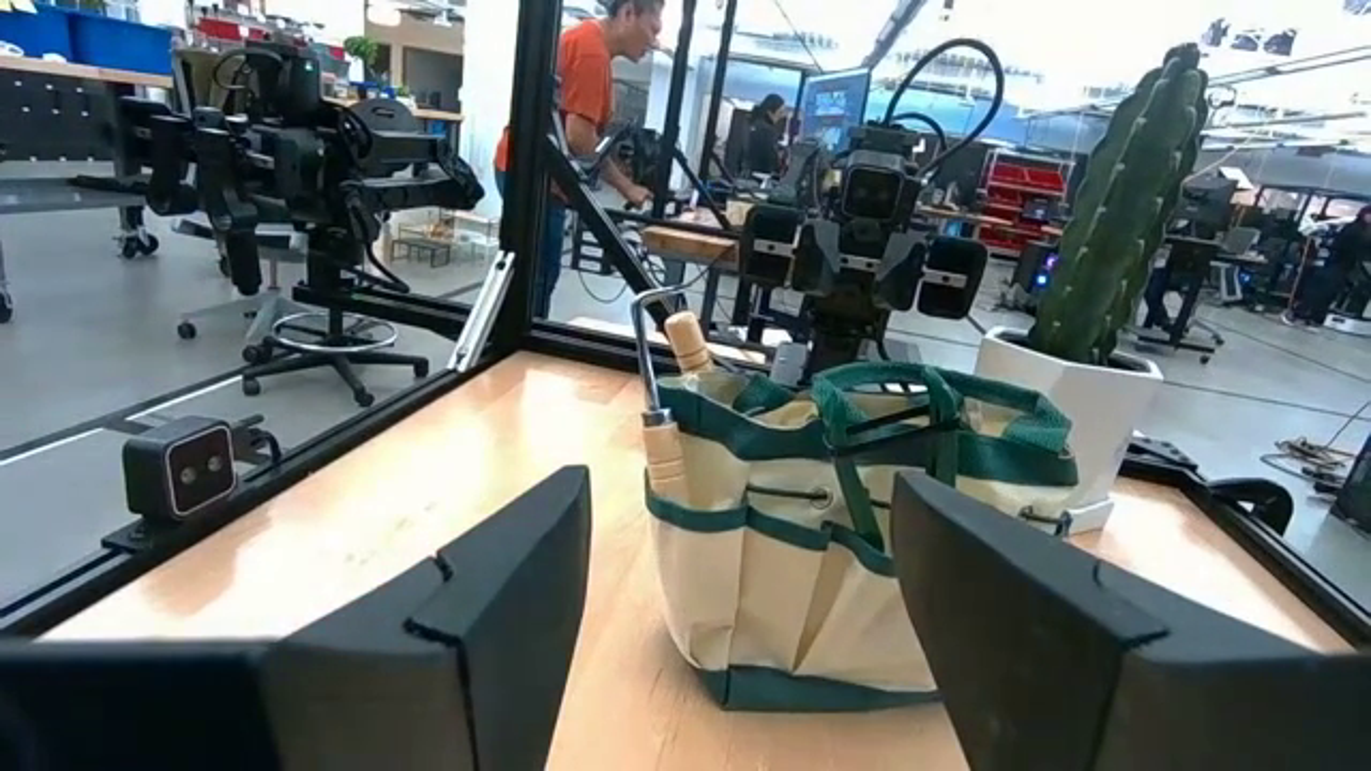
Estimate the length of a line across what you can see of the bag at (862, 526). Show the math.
Physical size ≈ 17.1 cm
Opposite edges: (862, 365), (862, 709)
Apparent size = 709 - 365 = 344 px
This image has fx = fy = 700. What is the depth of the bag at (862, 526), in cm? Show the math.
Distance from the camera = focal length * physical size / apparent size = 700 * 17.1 / 344 = 34.8 cm
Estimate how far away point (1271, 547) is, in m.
0.56
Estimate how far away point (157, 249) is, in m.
4.06
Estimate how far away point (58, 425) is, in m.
2.11
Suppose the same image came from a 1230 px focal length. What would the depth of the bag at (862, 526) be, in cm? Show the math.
Distance from the camera = focal length * physical size / apparent size = 1230 * 17.1 / 344 = 61.1 cm
